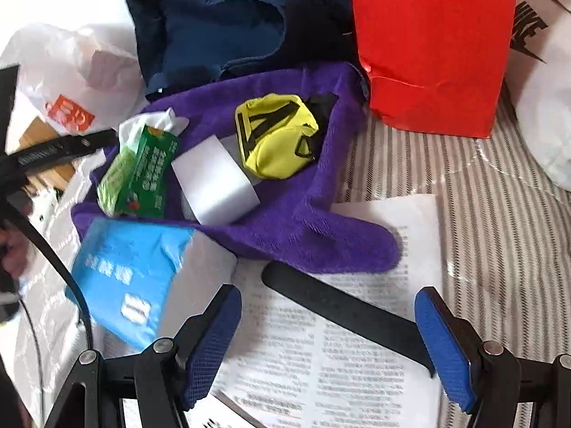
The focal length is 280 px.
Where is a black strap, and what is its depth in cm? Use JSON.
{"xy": [380, 327], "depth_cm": 16.1}
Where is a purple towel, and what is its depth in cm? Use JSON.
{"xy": [295, 229], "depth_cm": 16.8}
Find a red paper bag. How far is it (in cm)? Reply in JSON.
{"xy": [408, 19], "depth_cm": 15.1}
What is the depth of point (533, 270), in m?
0.154
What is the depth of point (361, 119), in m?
0.252
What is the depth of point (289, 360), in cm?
16.2
